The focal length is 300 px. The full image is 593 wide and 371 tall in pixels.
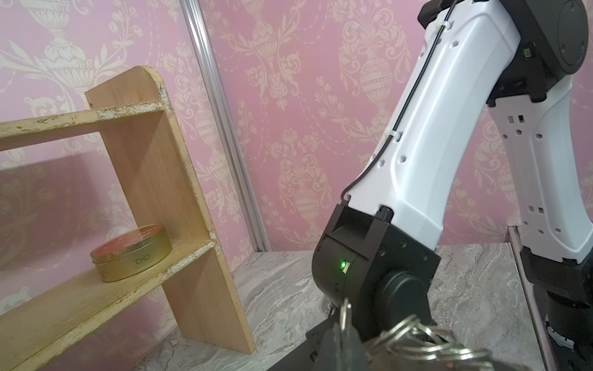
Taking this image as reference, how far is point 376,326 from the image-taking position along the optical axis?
0.180 meters

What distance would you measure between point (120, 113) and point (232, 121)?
52.0 cm

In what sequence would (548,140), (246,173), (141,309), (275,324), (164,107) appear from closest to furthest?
(548,140), (164,107), (275,324), (141,309), (246,173)

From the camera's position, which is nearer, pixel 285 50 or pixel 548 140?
pixel 548 140

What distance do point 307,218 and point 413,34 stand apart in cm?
55.1

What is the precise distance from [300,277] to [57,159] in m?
0.525

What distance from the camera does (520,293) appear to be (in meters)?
0.464

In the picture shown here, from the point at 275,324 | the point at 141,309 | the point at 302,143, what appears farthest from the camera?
the point at 302,143

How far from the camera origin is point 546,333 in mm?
375

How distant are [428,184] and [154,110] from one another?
0.402 m

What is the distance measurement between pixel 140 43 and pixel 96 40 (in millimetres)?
95

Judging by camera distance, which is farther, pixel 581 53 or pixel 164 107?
pixel 164 107

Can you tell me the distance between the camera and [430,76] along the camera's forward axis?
0.211 meters

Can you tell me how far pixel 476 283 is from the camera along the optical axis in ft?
1.708

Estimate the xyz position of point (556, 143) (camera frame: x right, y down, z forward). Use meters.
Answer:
(0.250, -0.037, 0.251)

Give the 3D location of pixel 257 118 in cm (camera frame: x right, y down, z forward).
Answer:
(-10.6, -18.3, 89.6)

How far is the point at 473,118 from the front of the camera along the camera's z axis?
20.7 centimetres

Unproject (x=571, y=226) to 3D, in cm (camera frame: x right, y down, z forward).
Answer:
(29.2, 4.1, 27.8)

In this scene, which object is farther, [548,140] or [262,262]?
[262,262]

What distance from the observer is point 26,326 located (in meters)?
0.419

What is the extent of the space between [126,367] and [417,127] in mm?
713

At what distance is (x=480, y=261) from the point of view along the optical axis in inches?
22.43

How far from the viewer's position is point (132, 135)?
0.535 m
